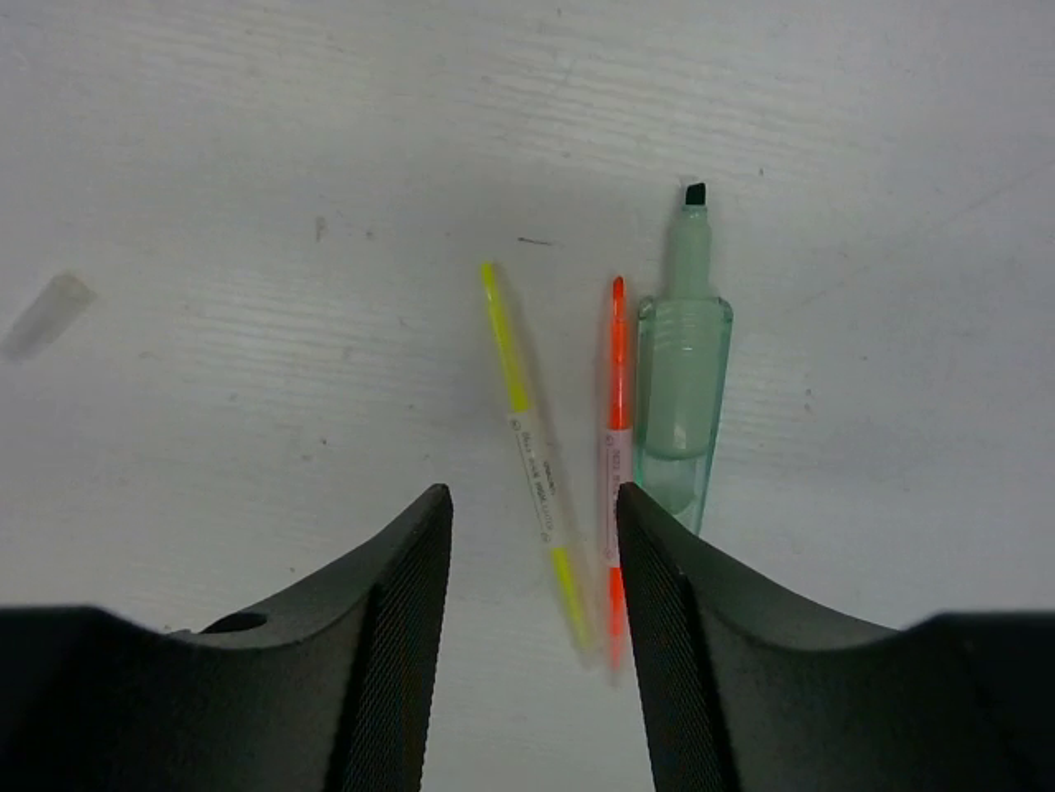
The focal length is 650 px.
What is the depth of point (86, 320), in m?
0.201
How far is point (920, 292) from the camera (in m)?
0.190
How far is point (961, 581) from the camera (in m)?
0.221
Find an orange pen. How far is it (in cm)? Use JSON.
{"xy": [617, 452], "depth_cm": 20.2}
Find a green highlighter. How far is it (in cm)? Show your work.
Pixel: (686, 322)
Opposite edges: (639, 351), (726, 361)
Size in pixels = √((726 - 639)² + (361 - 351)²) = 88 px
Physical size ≈ 2.5 cm
Depth = focal length × physical size / size in pixels = 650 × 2.5 / 88 = 18.5 cm
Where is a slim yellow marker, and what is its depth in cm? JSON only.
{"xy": [557, 537], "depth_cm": 22.0}
